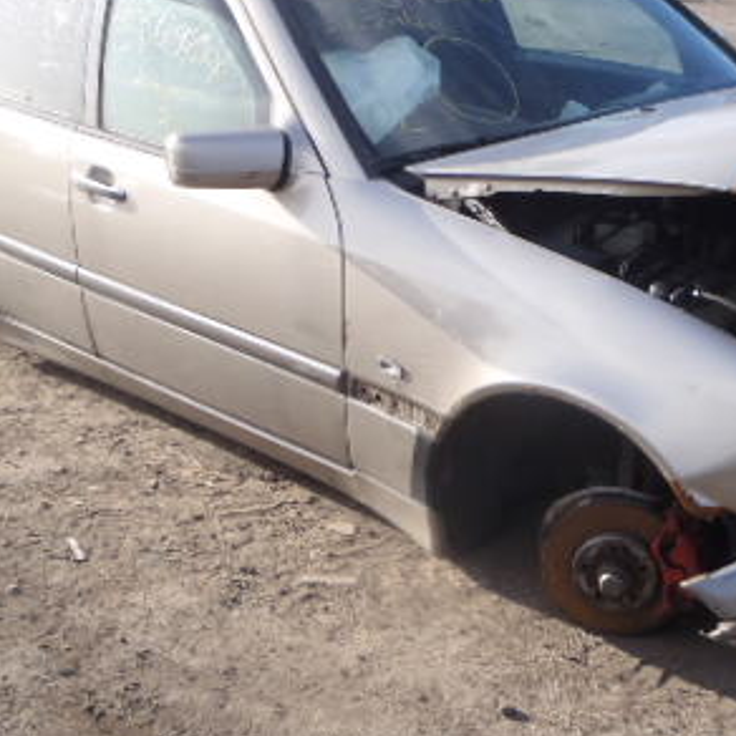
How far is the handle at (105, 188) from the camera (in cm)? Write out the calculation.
Endpoints: (77, 174), (127, 200)
Actual span ≈ 13.6 cm
Apparent span = sqrt((127 - 77)^2 + (200 - 174)^2) = 56 px
Focal length ≈ 1300 px
Distance = focal length * actual span / apparent span = 1300 * 13.6 / 56 = 315.7 cm
